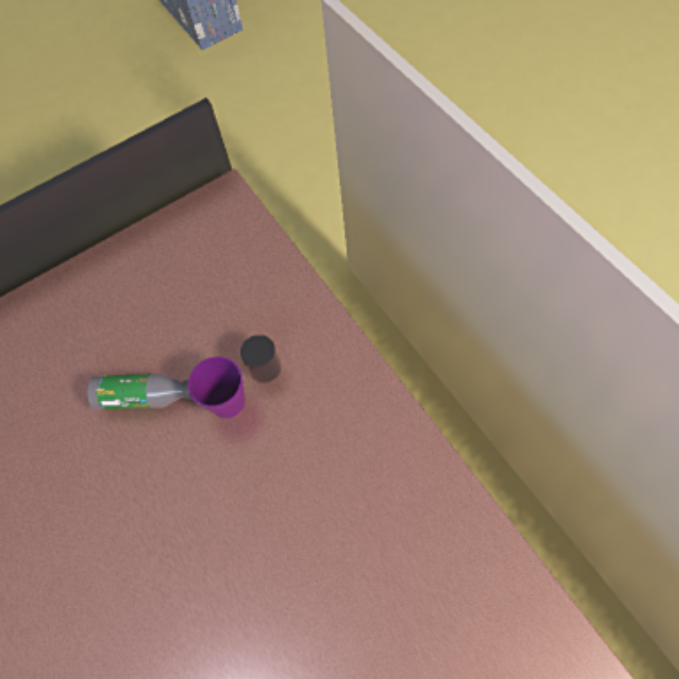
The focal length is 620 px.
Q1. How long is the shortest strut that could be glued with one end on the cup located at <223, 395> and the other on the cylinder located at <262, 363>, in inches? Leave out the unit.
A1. 0.7

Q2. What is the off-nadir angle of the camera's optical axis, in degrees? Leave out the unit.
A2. 27

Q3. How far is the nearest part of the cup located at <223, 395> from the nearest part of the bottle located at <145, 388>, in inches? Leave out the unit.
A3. 0.7

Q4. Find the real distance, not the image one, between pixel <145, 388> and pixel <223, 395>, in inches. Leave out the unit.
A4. 5.1

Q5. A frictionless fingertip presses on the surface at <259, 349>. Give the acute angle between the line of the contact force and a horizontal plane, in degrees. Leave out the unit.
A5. 90

